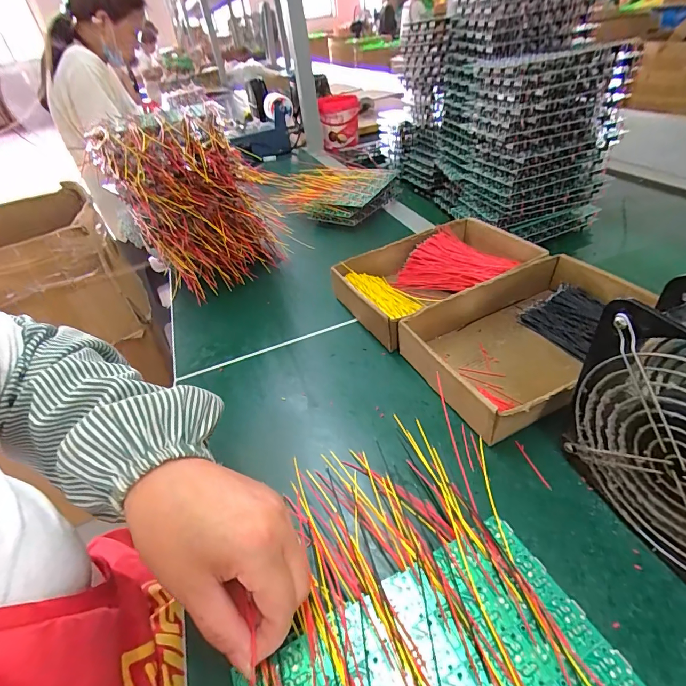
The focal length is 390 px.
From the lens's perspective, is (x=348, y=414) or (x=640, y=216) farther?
(x=640, y=216)

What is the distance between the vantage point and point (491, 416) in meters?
0.309

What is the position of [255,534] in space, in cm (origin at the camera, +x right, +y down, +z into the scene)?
(-4.5, 9.7, 20.0)

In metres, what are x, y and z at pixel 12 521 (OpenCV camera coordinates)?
(-0.167, 0.090, 0.198)

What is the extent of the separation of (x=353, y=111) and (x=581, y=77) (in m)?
0.766

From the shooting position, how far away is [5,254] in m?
0.768

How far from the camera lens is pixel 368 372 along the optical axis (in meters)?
0.418

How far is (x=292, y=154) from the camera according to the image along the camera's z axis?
1.171 meters

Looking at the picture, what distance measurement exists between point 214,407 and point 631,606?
0.288 metres

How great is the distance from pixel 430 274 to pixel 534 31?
0.403 metres

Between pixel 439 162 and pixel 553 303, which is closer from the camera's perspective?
pixel 553 303

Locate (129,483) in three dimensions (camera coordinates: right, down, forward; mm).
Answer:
(-116, 76, 213)

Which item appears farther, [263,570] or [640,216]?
[640,216]

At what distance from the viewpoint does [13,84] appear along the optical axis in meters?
1.663

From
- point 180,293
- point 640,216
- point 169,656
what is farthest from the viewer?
point 640,216

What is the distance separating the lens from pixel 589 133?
53.6 centimetres

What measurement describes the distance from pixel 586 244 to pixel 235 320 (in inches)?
22.80

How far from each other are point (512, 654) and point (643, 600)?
0.331 ft

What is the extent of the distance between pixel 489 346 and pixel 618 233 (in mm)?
429

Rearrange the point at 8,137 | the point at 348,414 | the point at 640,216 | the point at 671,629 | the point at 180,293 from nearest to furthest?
the point at 671,629 → the point at 348,414 → the point at 180,293 → the point at 640,216 → the point at 8,137

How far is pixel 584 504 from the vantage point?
28.6 centimetres

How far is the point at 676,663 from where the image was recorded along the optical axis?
216 millimetres

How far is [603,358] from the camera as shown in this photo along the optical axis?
247 millimetres
